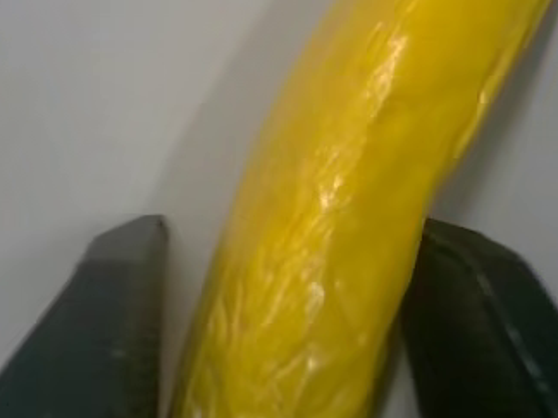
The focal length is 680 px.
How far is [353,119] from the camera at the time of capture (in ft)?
0.254

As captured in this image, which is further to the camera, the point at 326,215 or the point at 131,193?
the point at 131,193

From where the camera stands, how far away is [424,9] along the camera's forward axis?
8.3 centimetres

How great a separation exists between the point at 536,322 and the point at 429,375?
2.0 centimetres

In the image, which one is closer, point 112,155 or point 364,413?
point 364,413

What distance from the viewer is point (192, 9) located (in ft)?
0.351

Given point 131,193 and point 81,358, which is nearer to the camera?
point 81,358

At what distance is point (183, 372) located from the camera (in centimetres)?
7.8

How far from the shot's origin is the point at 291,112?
8.4cm

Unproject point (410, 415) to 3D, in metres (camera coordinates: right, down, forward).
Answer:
(0.017, 0.027, 0.093)

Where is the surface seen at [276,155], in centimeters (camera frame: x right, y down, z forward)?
(0.0, -0.6, 8.1)

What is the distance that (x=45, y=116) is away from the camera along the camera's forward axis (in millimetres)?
101

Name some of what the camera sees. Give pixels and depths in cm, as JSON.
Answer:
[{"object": "banana", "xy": [376, 203], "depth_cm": 7.7}]

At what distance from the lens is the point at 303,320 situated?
72 mm

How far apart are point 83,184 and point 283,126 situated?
0.035 metres

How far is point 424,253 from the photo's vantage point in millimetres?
88
